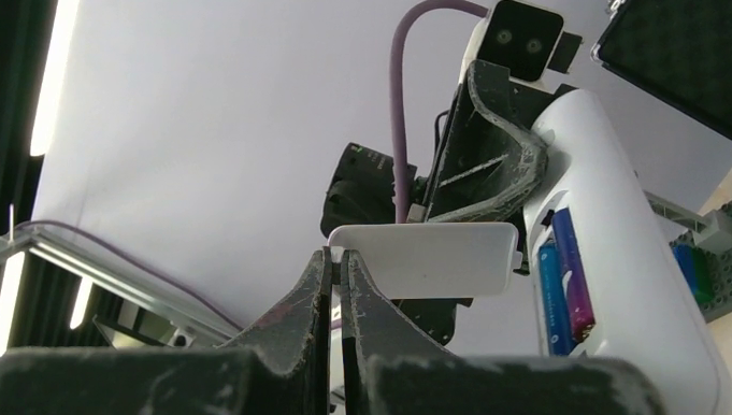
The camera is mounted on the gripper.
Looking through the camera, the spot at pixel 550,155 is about 16 centimetres away.
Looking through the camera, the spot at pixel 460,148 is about 23 centimetres away.
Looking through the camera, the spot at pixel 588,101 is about 17 centimetres away.
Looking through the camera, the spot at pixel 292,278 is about 79 centimetres away.
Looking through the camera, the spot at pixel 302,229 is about 75 centimetres away.
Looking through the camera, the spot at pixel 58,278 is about 306 centimetres away.
